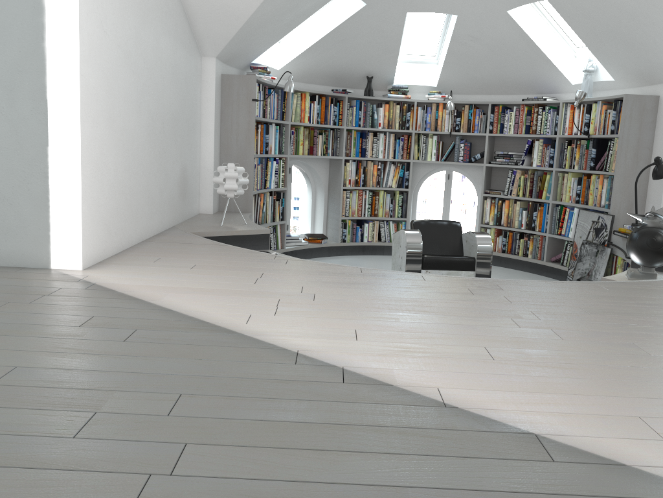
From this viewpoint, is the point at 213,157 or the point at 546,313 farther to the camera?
the point at 213,157

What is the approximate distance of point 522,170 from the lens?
7197mm

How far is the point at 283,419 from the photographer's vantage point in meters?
1.48

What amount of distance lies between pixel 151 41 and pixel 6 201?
5.10 ft

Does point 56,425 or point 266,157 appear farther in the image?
point 266,157

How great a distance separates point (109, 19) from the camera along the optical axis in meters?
3.19

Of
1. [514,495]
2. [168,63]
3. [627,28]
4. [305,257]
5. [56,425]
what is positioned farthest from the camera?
[305,257]

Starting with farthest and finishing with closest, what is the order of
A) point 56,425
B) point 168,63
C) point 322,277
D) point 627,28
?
1. point 627,28
2. point 168,63
3. point 322,277
4. point 56,425

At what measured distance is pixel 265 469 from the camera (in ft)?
4.09

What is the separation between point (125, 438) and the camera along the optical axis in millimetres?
1348

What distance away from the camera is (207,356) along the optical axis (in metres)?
1.89

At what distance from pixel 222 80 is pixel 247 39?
0.52 meters

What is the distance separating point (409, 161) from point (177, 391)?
6227mm

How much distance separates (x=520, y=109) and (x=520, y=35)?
0.97 m

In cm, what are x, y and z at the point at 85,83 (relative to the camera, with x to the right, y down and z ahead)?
(-126, -76, 294)

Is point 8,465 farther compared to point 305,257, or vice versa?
point 305,257

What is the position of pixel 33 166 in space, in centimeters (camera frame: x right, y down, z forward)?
(-152, -33, 293)

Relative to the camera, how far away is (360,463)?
1293 mm

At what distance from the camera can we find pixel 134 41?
361cm

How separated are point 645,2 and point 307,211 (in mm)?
13782

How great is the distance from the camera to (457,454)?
4.43 feet

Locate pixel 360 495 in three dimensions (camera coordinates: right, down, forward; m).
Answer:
(0.06, 0.54, 1.17)

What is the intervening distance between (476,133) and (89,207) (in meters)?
5.38
